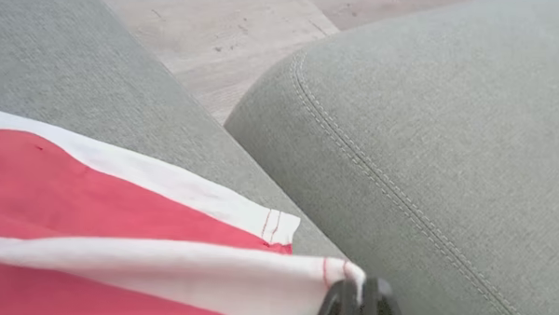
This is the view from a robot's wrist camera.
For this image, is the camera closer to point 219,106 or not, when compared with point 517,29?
Nope
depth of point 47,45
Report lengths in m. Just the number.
0.276
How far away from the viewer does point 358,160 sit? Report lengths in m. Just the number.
0.366
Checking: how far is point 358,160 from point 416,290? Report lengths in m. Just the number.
0.112
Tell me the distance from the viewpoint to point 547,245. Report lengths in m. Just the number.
0.326
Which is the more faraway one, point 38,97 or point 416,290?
point 416,290
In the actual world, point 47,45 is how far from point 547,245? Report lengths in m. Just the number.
0.351
